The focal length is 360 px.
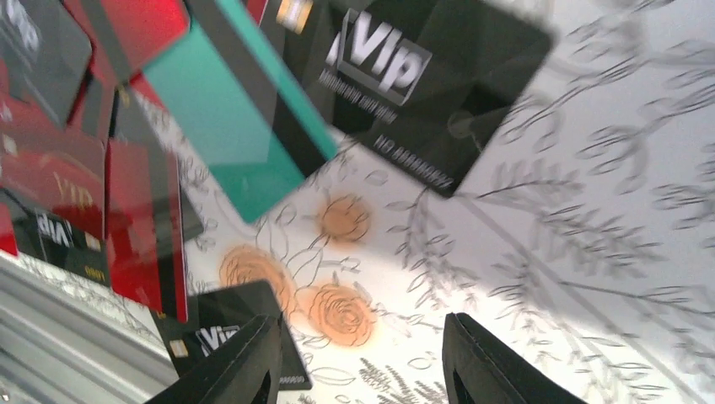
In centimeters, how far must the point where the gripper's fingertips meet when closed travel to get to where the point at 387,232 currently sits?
3.9

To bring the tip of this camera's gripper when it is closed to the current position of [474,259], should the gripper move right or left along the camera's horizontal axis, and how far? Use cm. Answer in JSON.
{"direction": "right", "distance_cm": 3.5}

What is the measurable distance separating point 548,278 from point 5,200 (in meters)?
0.291

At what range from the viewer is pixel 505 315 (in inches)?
4.57

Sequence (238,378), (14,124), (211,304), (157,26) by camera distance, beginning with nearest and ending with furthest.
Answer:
(238,378)
(157,26)
(211,304)
(14,124)

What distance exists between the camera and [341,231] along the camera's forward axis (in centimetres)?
13.2

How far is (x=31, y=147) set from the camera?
0.190 meters

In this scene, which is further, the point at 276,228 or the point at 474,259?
the point at 276,228

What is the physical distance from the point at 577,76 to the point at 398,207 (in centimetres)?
6.2

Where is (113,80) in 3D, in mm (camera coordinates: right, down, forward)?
(-105, -54, 153)

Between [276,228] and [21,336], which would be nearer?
[276,228]

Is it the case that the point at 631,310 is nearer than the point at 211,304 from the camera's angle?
Yes

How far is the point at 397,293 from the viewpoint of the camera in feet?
0.424

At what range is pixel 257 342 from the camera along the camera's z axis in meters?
0.077

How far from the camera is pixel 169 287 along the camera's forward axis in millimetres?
177

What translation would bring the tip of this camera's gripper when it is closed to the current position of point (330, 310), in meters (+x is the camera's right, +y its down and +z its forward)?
(-0.013, 0.008, 0.048)

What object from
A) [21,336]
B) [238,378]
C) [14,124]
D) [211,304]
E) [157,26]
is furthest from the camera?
[21,336]

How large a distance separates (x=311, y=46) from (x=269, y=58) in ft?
0.055

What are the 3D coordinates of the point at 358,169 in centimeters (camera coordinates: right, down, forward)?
(0.0, -1.2, 12.3)

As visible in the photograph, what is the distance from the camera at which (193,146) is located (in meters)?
0.147

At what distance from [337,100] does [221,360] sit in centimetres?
8.4

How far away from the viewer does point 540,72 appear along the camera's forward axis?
9.5 cm

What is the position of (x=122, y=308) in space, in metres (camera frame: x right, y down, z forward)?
(-0.130, 0.057, 0.198)

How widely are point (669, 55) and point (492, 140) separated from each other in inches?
1.71

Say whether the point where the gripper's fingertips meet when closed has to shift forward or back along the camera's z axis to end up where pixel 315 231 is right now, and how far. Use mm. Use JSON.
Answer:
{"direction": "forward", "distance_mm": 40}

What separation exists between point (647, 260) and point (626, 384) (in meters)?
0.040

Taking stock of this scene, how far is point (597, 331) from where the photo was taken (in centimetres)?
10.6
